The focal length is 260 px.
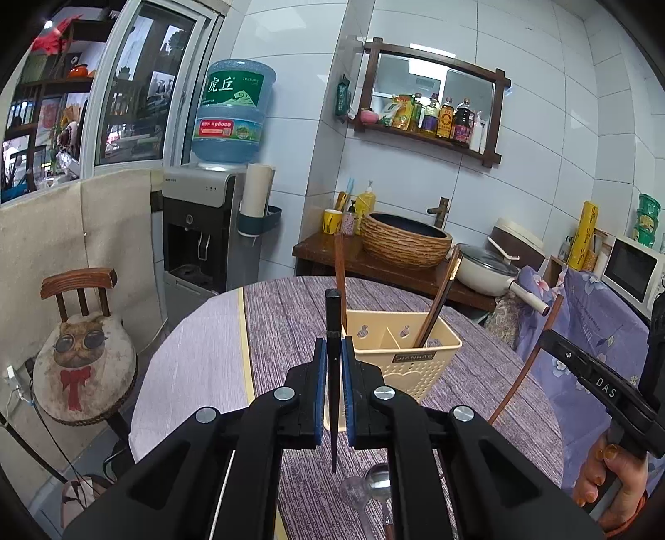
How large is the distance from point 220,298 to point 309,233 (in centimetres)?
62.3

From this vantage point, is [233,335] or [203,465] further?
[233,335]

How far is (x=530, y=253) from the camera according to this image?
87.4 cm

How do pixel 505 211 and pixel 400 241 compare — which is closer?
pixel 400 241

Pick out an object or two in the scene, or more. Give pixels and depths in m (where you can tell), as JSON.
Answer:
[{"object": "pot", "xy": [486, 270], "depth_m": 0.771}, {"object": "black chopstick", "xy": [332, 324], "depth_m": 0.116}, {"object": "water dispenser", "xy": [207, 232]}, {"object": "cream plastic utensil caddy", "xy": [415, 357], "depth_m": 0.248}, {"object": "cat cushion", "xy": [83, 366]}, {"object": "woven basin", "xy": [405, 239], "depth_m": 0.845}]

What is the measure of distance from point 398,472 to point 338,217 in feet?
3.812

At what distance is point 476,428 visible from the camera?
5.5 cm

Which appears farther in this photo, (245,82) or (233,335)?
(245,82)

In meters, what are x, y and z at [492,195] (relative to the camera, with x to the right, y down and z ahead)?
(0.804, -0.425, 1.057)

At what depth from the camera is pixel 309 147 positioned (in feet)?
2.764

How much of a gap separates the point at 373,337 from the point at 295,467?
0.621ft

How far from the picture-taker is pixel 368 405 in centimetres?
7.4

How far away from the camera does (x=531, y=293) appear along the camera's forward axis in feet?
2.215

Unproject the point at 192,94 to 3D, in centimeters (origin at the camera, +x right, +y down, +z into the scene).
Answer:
(-56.2, -73.7, 69.9)

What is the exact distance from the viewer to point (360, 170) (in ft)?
3.926

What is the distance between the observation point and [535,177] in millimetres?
941

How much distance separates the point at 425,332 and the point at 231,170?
0.731 meters

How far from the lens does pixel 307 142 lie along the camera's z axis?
32.94 inches
